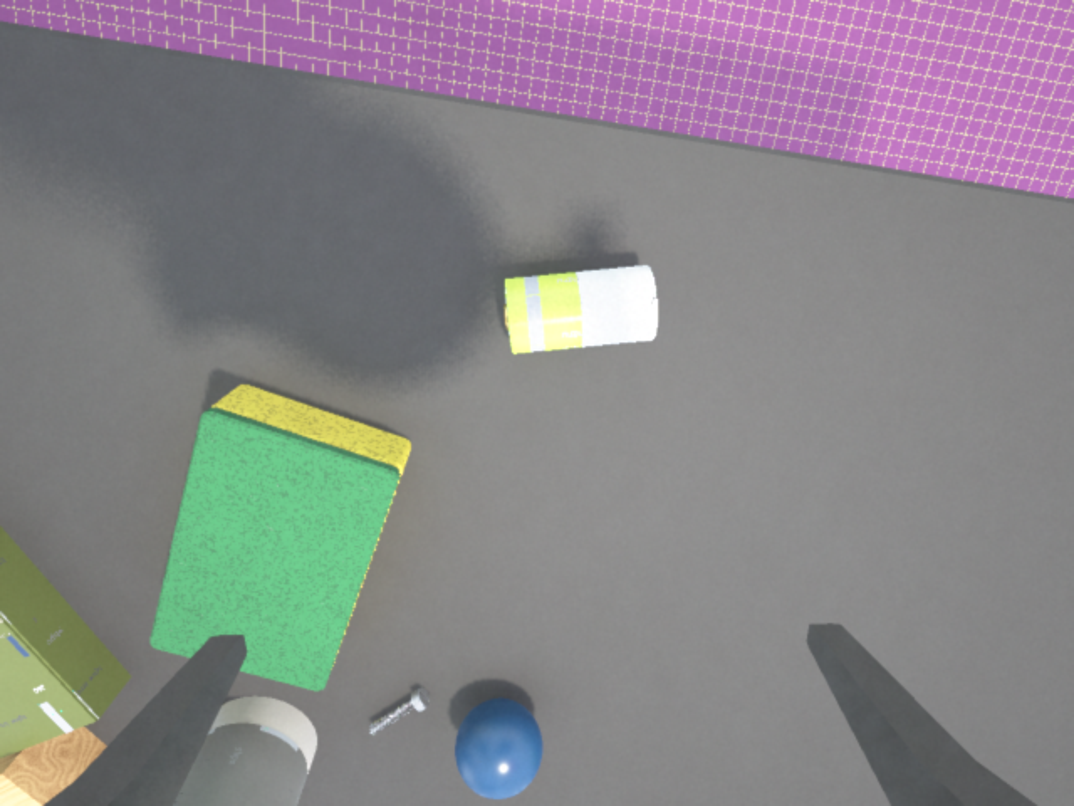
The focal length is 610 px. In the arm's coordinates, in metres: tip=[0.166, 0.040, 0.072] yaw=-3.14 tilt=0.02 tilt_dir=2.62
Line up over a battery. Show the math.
Battery: at (581, 309)
Where the gripper would land: (521, 393)
Offset right in the picture ≈ 0.020 m
Offset up in the picture ≈ 0.038 m
Picture right, in the arm's axes = (cos(yaw), sin(yaw)) = (cos(-3.14), sin(-3.14)) = (-1.000, -0.002)
Picture up, in the arm's axes = (-sin(yaw), cos(yaw)) = (0.002, -1.000)
Move = offset right × picture right + offset up × picture up = 0.020 × (-1.000, -0.002) + 0.038 × (0.002, -1.000) = (-0.020, -0.038) m
New position = tip + move = (0.166, 0.040) + (-0.020, -0.038) = (0.146, 0.002) m
Distance to move = √((-0.020)² + (-0.038)²) = 0.043 m
Already lined up (within 0.02 m)? 0.043 ≥ 0.02, so no
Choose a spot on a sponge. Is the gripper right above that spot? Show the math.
Sponge: at (276, 533)
Where the gripper would land: (521, 393)
Offset right in the picture ≈ -0.090 m
Offset up in the picture ≈ -0.041 m
Picture right, in the arm's axes = (cos(yaw), sin(yaw)) = (cos(-3.14), sin(-3.14)) = (-1.000, -0.002)
Picture up, in the arm's axes = (-sin(yaw), cos(yaw)) = (0.002, -1.000)
Move = offset right × picture right + offset up × picture up = -0.090 × (-1.000, -0.002) + (-0.041) × (0.002, -1.000) = (0.090, 0.041) m
New position = tip + move = (0.166, 0.040) + (0.090, 0.041) = (0.256, 0.081) m
Distance to move = √(0.090² + 0.041²) = 0.099 m
Lined up (within 0.02 m)? 0.099 ≥ 0.02, so no
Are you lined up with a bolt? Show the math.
Bolt: at (401, 711)
Where the gripper would land: (521, 393)
Offset right in the picture ≈ -0.058 m
Offset up in the picture ≈ -0.154 m
Picture right, in the arm's axes = (cos(yaw), sin(yaw)) = (cos(-3.14), sin(-3.14)) = (-1.000, -0.002)
Picture up, in the arm's axes = (-sin(yaw), cos(yaw)) = (0.002, -1.000)
Move = offset right × picture right + offset up × picture up = -0.058 × (-1.000, -0.002) + (-0.154) × (0.002, -1.000) = (0.058, 0.154) m
New position = tip + move = (0.166, 0.040) + (0.058, 0.154) = (0.224, 0.194) m
Distance to move = √(0.058² + 0.154²) = 0.165 m
Lined up (within 0.02 m)? 0.165 ≥ 0.02, so no
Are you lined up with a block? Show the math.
Block: at (46, 768)
Where the gripper would land: (521, 393)
Offset right in the picture ≈ -0.211 m
Offset up in the picture ≈ -0.163 m
Picture right, in the arm's axes = (cos(yaw), sin(yaw)) = (cos(-3.14), sin(-3.14)) = (-1.000, -0.002)
Picture up, in the arm's axes = (-sin(yaw), cos(yaw)) = (0.002, -1.000)
Move = offset right × picture right + offset up × picture up = -0.211 × (-1.000, -0.002) + (-0.163) × (0.002, -1.000) = (0.211, 0.163) m
New position = tip + move = (0.166, 0.040) + (0.211, 0.163) = (0.377, 0.203) m
Distance to move = √(0.211² + 0.163²) = 0.267 m
Lined up (within 0.02 m)? 0.267 ≥ 0.02, so no
